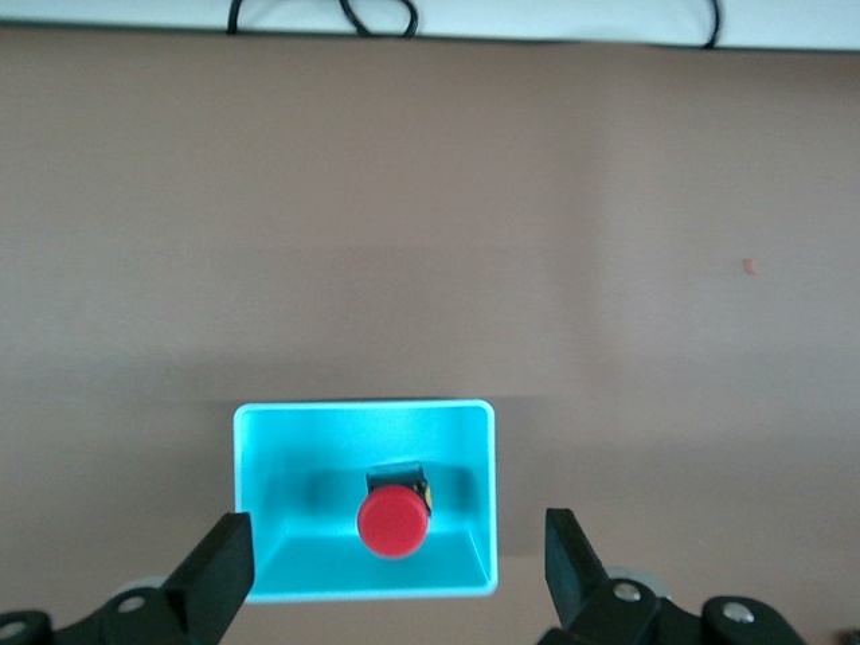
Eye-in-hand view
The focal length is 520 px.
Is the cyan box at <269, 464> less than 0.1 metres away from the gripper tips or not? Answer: No
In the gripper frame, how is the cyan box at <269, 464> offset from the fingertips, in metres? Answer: Move the gripper 0.096 metres left, 0.039 metres down and 0.165 metres forward.
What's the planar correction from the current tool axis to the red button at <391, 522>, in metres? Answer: Shift 0.013 metres left and 0.051 metres down.
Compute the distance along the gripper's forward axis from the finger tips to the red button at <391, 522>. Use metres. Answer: Roughly 0.108 metres.
